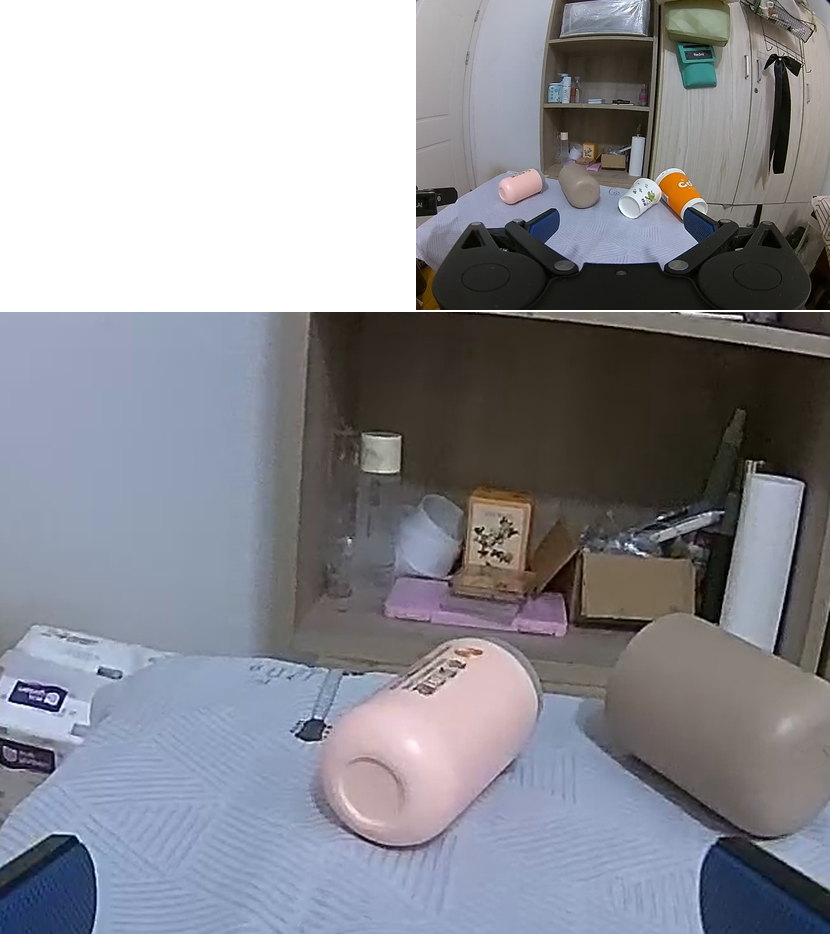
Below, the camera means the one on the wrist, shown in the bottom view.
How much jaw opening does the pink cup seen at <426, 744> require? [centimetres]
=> 5.9 cm.
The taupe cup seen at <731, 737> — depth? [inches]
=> 15.4 in.
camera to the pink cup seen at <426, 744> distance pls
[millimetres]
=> 362 mm.
